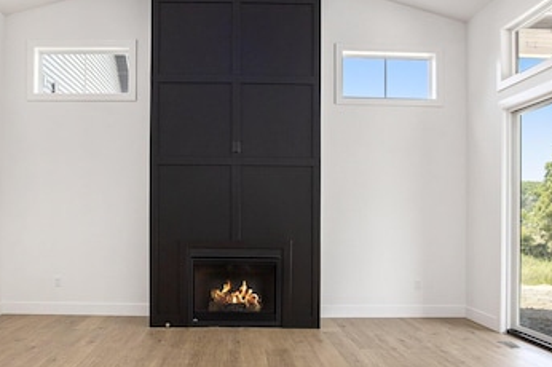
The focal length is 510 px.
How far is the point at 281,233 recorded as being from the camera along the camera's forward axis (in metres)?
5.09

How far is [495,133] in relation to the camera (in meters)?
5.31

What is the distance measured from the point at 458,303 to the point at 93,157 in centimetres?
435

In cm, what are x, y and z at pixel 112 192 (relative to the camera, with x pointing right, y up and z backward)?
(-180, -10, -553)

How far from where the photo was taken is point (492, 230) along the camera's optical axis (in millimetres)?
5231

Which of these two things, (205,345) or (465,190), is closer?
(205,345)

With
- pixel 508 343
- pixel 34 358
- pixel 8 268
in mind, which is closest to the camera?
pixel 34 358

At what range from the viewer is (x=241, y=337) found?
458 cm

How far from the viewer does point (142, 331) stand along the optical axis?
4.71 meters

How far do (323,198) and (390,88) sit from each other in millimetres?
1458

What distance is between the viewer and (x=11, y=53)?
5.65m

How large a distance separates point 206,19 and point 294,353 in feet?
10.9

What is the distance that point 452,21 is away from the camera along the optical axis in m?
6.05

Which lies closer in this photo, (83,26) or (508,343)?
(508,343)

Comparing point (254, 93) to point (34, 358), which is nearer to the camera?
point (34, 358)

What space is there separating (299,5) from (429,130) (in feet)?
6.51

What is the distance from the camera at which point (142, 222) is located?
217 inches

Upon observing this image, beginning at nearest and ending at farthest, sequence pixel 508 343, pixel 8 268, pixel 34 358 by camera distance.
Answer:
pixel 34 358 → pixel 508 343 → pixel 8 268

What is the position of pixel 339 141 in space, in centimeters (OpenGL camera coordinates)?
(69, 45, -577)

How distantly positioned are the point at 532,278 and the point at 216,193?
3044mm

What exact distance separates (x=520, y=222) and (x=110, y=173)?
4.21m

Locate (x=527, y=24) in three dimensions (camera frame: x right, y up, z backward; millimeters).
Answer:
(2309, 1447, -5029)

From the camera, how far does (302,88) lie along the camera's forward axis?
5.21m
